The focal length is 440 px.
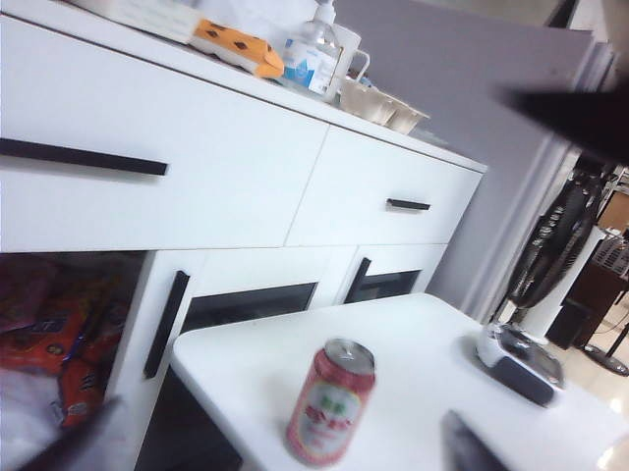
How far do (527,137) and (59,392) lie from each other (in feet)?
3.355

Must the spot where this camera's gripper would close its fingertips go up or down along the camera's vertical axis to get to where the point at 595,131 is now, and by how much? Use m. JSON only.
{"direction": "up", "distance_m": 0.103}

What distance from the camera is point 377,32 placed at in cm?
119.2

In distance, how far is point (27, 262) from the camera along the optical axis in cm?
85.0

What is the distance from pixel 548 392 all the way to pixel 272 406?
0.475 meters

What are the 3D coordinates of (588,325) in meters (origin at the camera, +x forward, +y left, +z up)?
(3.503, -2.072, -0.693)

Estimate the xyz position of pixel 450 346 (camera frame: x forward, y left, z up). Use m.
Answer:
(0.830, -0.237, -0.205)

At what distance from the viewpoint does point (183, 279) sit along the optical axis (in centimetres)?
51.9

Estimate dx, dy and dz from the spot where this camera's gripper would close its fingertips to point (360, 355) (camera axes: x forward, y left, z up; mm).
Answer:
(340, -46, -78)

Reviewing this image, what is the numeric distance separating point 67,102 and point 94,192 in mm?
84

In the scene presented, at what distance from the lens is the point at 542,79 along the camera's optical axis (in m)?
0.967

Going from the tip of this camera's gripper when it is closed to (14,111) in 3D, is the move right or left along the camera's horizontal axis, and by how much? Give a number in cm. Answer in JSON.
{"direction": "left", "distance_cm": 22.2}

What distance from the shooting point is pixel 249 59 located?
566mm

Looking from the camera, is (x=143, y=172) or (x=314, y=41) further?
(x=314, y=41)

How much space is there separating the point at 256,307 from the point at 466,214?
0.631 meters

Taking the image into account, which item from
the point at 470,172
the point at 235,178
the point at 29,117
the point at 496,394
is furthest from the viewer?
the point at 470,172

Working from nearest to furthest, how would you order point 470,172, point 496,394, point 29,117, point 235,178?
1. point 29,117
2. point 235,178
3. point 496,394
4. point 470,172

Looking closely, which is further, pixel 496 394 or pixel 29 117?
pixel 496 394

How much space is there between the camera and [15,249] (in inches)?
15.05

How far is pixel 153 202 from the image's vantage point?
0.457 meters

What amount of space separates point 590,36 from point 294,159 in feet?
2.424

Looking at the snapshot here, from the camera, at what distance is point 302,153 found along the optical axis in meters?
0.580

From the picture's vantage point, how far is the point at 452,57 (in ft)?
3.531

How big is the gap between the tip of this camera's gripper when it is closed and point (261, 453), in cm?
38.1

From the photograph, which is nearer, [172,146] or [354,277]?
[172,146]

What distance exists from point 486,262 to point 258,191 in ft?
2.296

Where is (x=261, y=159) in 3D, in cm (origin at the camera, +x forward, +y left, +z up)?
(53.4, 7.3, 9.3)
